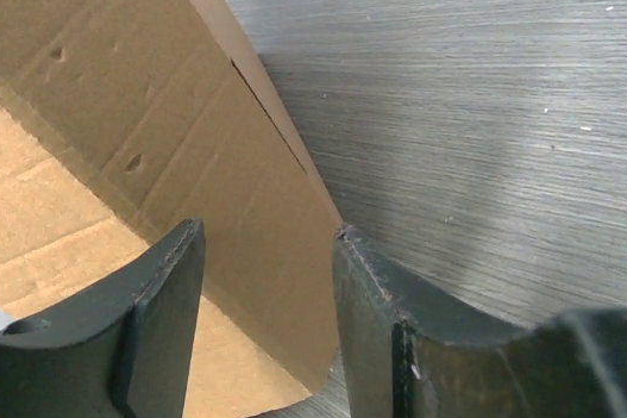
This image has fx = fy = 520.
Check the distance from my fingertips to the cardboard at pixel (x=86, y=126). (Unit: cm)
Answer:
6 centimetres in a straight line.
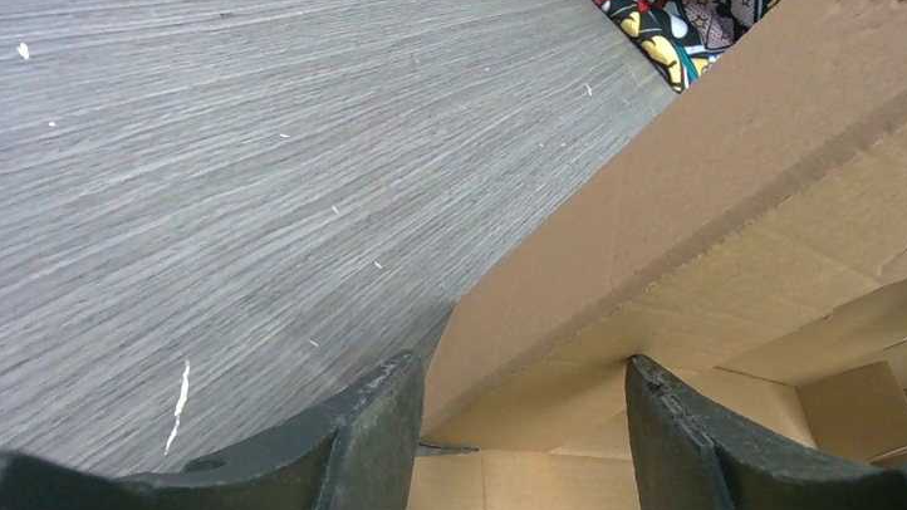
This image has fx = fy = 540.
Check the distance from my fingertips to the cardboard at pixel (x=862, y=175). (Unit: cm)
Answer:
9 centimetres in a straight line.
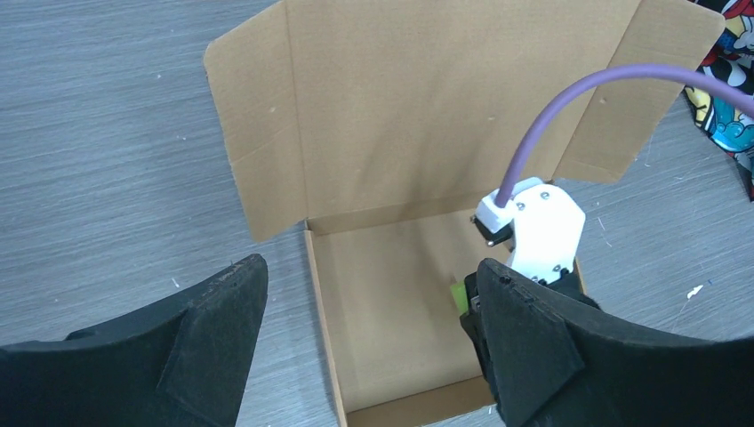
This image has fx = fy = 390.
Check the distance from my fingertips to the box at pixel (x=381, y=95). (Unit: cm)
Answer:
16 centimetres in a straight line.
